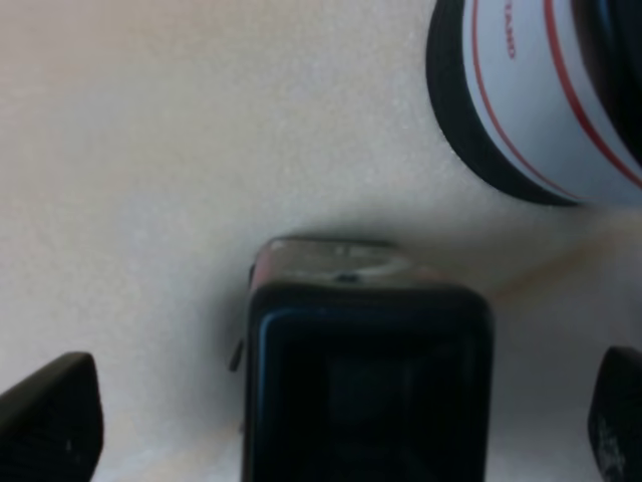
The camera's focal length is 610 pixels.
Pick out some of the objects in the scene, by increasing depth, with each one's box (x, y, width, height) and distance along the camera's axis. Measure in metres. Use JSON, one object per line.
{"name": "black rectangular container", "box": [243, 239, 250, 243], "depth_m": 0.100}
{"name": "black and white bottle", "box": [426, 0, 216, 205], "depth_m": 0.113}

